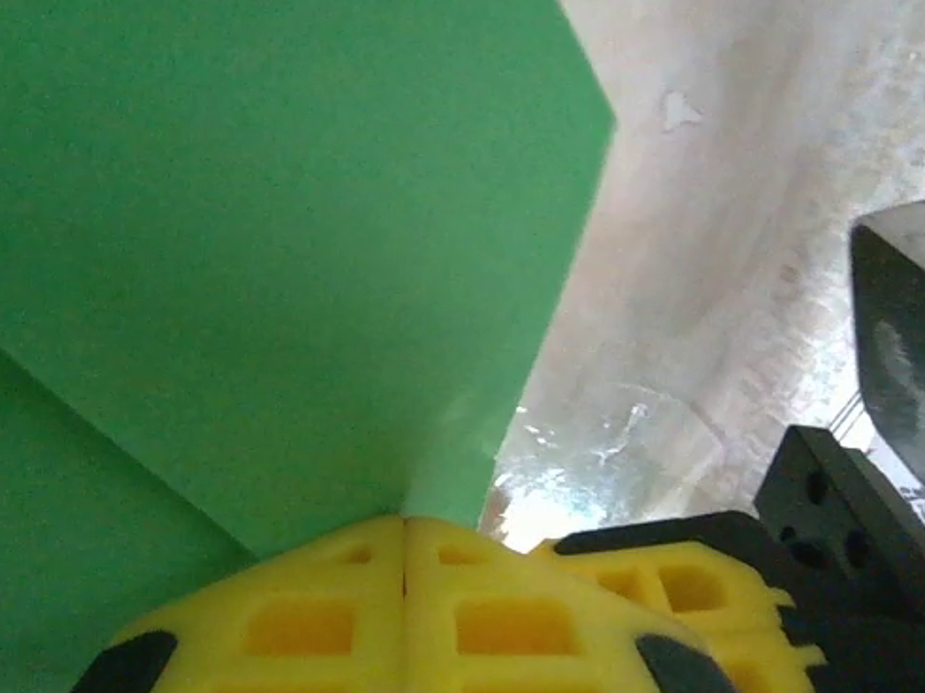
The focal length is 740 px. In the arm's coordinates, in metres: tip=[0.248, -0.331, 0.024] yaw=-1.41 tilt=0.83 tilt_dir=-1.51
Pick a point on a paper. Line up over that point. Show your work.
Paper: at (185, 166)
Where the gripper would land: (366, 526)
Error right in the image: about -0.017 m
Error up in the image: about 0.055 m
Image right, in the arm's axes = (cos(yaw), sin(yaw)) = (cos(-1.41), sin(-1.41)) = (0.160, -0.987)
Image up, in the arm's axes = (-sin(yaw), cos(yaw)) = (0.987, 0.160)
Move = error right * image right + error up * image up = -0.017 * (0.160, -0.987) + 0.055 * (0.987, 0.160) = (0.052, 0.026) m
New position = tip + move = (0.248, -0.331) + (0.052, 0.026) = (0.300, -0.305) m
Length of the move = sqrt(0.052^2 + 0.026^2) = 0.058 m
Lined up before the move (within 0.02 m)? 0.058 >= 0.02, so no
